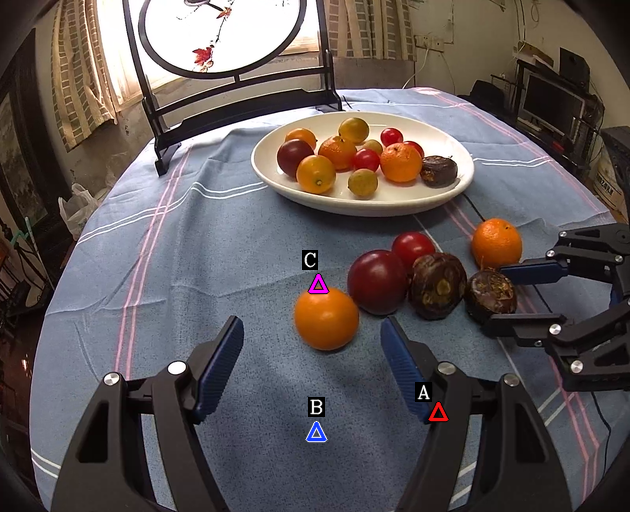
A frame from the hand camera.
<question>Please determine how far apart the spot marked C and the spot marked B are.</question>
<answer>99 mm</answer>
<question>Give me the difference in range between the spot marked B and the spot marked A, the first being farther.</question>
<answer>45 mm</answer>
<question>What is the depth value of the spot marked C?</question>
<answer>168 mm</answer>
